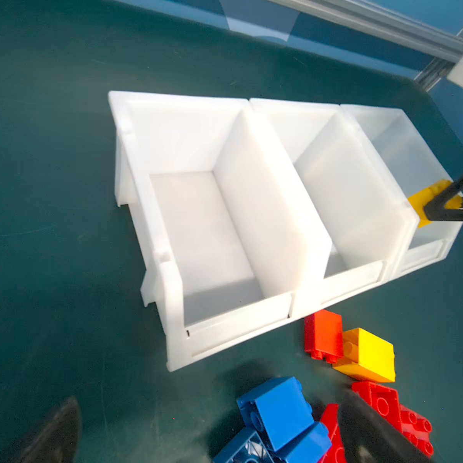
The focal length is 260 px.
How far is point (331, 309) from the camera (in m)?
0.266
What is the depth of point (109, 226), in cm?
22.3
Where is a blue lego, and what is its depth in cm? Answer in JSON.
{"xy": [274, 407], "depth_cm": 18.2}
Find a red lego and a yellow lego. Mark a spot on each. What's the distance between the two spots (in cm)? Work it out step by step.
Red lego: pixel (323, 323), depth ≈ 23.8 cm
Yellow lego: pixel (367, 362), depth ≈ 21.9 cm
Gap in the image plane ≈ 3.8 cm
Depth gap = 23.8 − 21.9 = 1.9 cm
Straight-line distance = √(gap in the image plane² + depth gap²) = √(3.8² + 1.9²) = 4.2 cm
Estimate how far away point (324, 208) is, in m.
0.304
